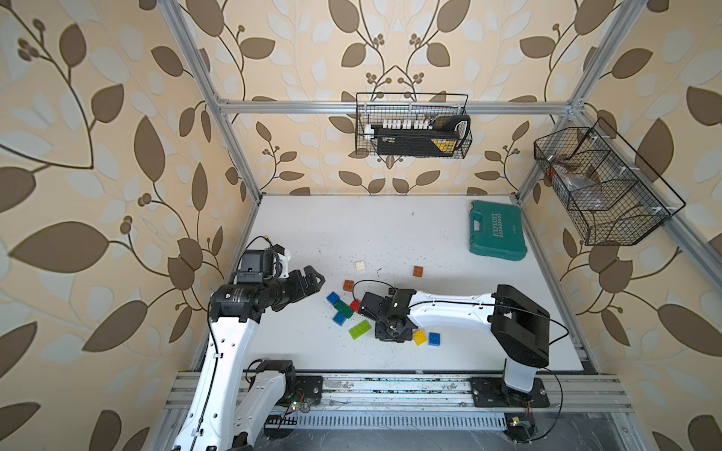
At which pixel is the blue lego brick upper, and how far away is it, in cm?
(332, 297), 91.5 cm
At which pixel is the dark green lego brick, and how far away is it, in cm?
(344, 309), 89.7 cm
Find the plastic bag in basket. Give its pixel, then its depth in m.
(584, 189), 0.705 m
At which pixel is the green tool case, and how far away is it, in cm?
(497, 229), 104.0 cm
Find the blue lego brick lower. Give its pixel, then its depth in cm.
(434, 339), 83.2 cm
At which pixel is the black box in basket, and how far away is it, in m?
(447, 134), 0.841 m
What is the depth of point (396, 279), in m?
0.98
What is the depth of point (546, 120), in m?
0.98
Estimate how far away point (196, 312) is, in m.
0.86
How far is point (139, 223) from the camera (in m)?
0.66
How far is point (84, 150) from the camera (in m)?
0.54
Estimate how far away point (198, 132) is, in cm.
88.5
